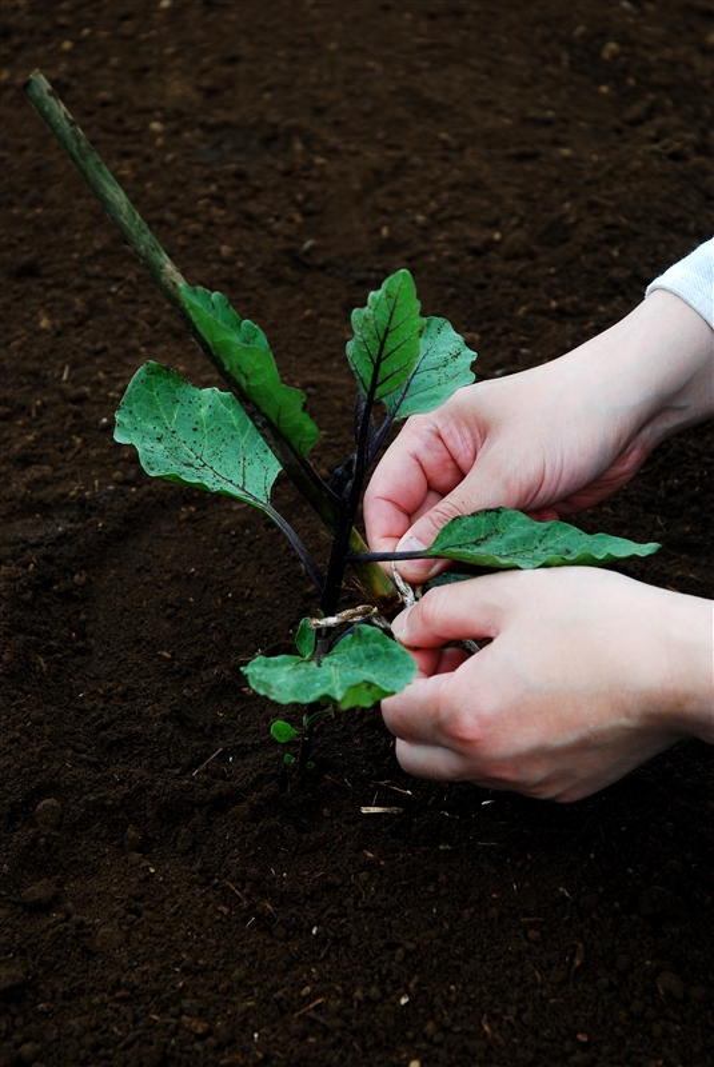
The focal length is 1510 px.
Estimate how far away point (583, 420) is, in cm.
87.0
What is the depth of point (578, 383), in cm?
87.6
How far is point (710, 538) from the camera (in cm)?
103.3
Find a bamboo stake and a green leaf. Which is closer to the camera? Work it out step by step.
Bamboo stake: at (174, 299), depth ≈ 67.9 cm
Green leaf: at (527, 543), depth ≈ 75.8 cm
Depths: 67.9 < 75.8
Closer to the camera: bamboo stake
